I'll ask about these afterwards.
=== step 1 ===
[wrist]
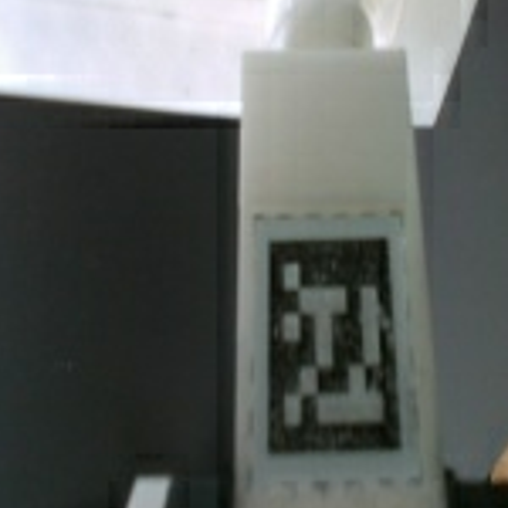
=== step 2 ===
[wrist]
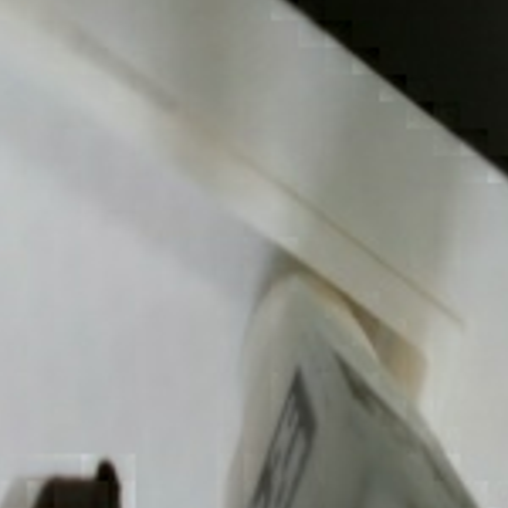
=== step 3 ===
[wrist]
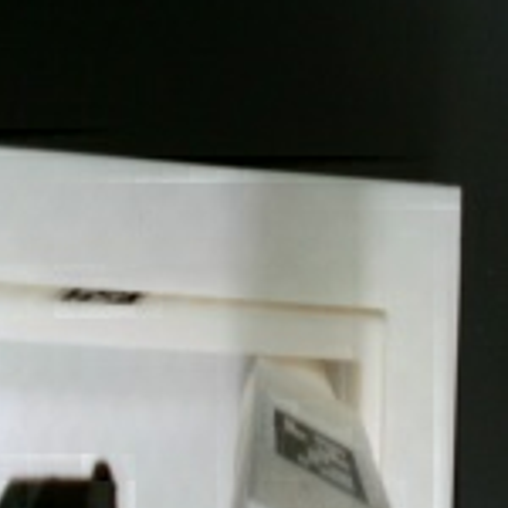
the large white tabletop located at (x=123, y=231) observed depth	14.8 cm
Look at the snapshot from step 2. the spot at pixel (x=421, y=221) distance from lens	11.5 cm
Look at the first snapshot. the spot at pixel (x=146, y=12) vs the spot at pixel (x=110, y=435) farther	the spot at pixel (x=110, y=435)
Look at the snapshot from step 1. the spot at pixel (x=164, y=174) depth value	21.8 cm
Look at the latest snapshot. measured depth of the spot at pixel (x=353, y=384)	15.0 cm
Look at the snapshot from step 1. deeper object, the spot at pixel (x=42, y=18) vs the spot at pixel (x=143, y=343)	the spot at pixel (x=143, y=343)
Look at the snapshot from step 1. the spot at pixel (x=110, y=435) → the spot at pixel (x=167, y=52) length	21.2 cm
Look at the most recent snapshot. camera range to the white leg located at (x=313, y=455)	11.5 cm
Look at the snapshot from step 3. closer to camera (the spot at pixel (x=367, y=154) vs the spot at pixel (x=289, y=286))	the spot at pixel (x=289, y=286)
